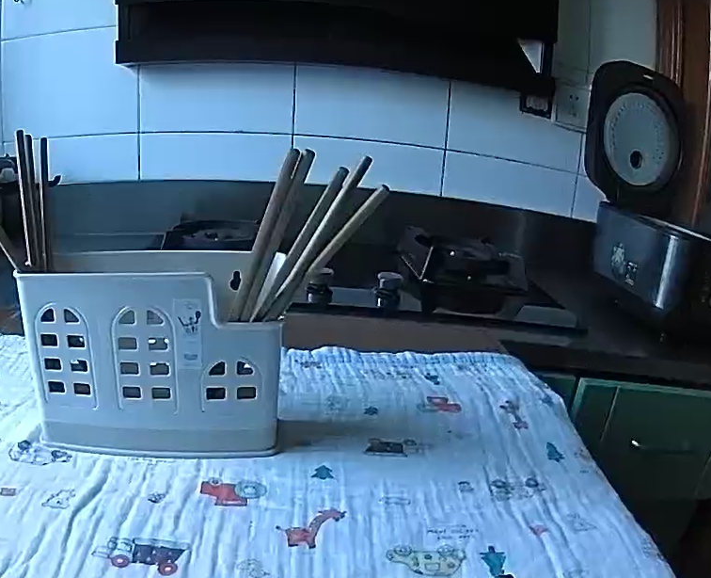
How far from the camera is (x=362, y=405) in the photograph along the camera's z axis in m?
0.521

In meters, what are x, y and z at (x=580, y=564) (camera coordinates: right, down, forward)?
(0.159, 0.170, 0.335)

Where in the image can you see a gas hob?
[426, 279]

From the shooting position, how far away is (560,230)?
4.280 ft

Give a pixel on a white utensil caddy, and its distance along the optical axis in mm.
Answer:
(150, 368), 386 mm

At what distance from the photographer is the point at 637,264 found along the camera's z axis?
96.9 cm

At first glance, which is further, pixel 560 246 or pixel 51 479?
pixel 560 246

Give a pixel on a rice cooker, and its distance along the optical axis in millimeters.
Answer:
[663,241], 918 millimeters

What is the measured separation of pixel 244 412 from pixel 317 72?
3.112 feet

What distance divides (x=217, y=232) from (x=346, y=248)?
10.72 inches

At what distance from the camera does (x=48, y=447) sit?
392 mm

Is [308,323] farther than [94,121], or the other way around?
[94,121]

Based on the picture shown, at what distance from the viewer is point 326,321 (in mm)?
744

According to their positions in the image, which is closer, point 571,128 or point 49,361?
point 49,361

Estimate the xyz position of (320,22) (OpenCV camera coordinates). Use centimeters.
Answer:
(-4.6, -54.7, 109.5)

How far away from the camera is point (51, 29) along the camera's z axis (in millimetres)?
1073

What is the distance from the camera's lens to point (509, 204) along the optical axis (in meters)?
1.302

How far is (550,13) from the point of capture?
1097 millimetres

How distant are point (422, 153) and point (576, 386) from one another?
24.91 inches

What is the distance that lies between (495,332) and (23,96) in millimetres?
1088
